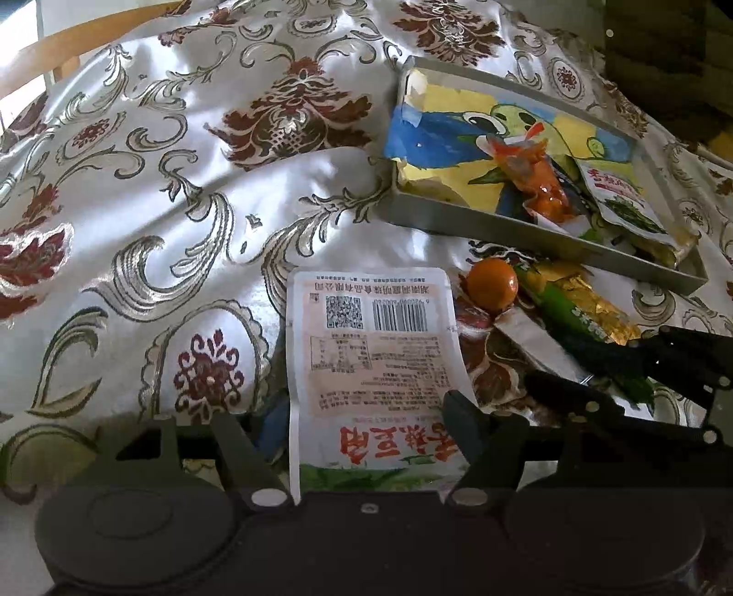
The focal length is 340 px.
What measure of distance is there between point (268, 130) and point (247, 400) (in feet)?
0.831

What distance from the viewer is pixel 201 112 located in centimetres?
26.8

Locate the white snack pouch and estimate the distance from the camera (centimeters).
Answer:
(374, 362), 16.7 centimeters

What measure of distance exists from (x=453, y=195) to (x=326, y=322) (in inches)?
4.78

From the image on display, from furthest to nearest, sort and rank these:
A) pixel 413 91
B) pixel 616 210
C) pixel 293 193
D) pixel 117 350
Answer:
pixel 413 91, pixel 616 210, pixel 293 193, pixel 117 350

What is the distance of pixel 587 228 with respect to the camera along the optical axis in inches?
10.02

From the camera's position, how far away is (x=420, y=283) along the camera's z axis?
19.8cm

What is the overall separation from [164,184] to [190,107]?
151mm

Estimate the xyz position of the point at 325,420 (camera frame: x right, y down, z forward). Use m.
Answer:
(-0.019, 0.044, 0.140)

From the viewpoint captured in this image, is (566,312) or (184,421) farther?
(566,312)

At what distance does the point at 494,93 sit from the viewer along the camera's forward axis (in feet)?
1.119

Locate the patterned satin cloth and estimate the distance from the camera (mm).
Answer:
(183, 184), 194 mm

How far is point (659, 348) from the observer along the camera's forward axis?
135 millimetres

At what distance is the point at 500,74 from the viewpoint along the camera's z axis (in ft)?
1.160

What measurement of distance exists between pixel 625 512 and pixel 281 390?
0.431ft

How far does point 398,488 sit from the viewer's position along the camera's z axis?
125 mm

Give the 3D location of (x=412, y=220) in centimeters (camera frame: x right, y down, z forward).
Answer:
(3.1, -6.9, 24.1)

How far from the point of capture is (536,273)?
22.3 cm

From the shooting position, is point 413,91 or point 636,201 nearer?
point 636,201
